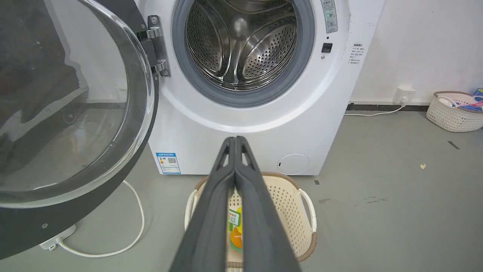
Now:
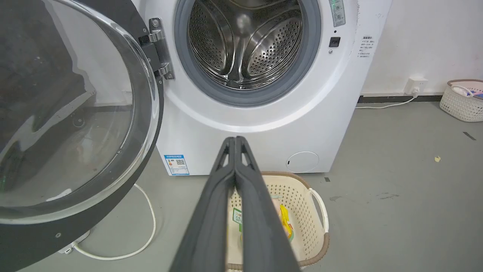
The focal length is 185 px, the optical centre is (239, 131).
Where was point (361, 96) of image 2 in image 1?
[352, 103]
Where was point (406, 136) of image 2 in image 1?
[394, 143]
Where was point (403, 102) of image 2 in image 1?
[391, 111]
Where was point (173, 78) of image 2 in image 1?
[168, 75]
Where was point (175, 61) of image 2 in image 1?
[171, 59]
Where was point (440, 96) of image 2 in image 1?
[426, 106]
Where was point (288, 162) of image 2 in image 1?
[279, 164]
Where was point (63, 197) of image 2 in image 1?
[53, 185]
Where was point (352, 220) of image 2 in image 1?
[340, 222]
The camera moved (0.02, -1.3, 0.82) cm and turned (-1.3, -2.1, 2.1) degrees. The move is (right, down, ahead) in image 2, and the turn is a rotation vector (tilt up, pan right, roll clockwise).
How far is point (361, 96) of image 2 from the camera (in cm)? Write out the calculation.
In image 1: (352, 103)
Lens distortion: small
Corrected for the turn = (352, 103) rotated by (1.3, 2.1, -2.1) degrees = (361, 94)
Parallax in y = 94 - 96 = -2 px, too small to triangulate
Estimated depth ≈ 107.3 cm
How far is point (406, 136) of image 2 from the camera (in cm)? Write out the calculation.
In image 1: (394, 143)
Lens distortion: too large to triangulate
Estimated depth ≈ 85.4 cm
